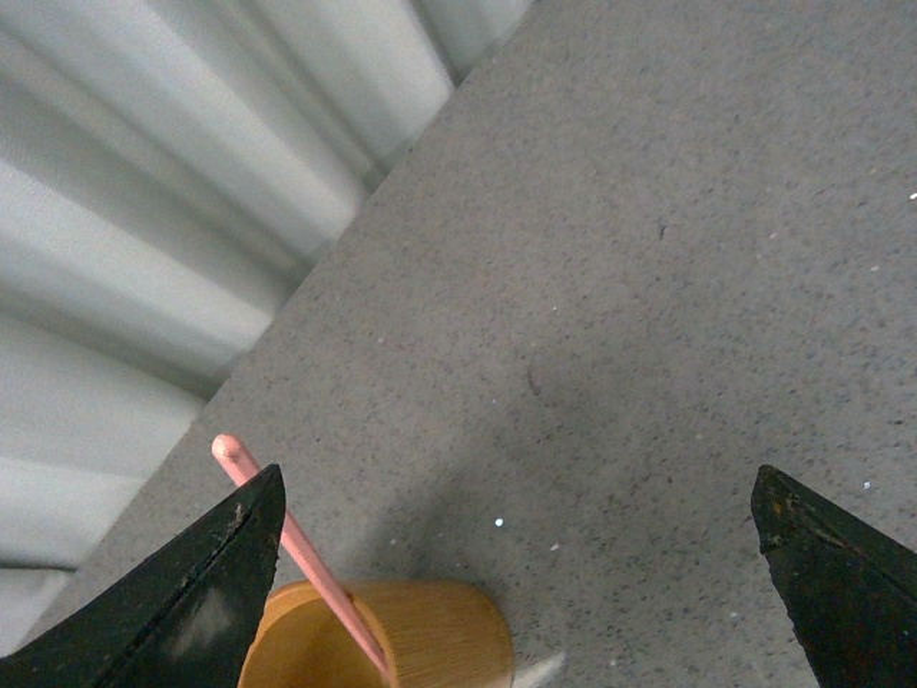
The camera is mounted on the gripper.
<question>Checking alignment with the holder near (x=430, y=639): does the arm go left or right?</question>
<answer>From what I can see, left.</answer>
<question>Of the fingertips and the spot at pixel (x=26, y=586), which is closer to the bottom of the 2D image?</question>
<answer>The spot at pixel (x=26, y=586) is closer to the bottom edge than the fingertips.</answer>
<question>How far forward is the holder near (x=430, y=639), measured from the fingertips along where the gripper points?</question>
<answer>Looks like 0.066 metres.</answer>
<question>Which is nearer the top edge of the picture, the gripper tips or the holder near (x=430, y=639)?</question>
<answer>The gripper tips are nearer the top of the picture than the holder near (x=430, y=639).</answer>
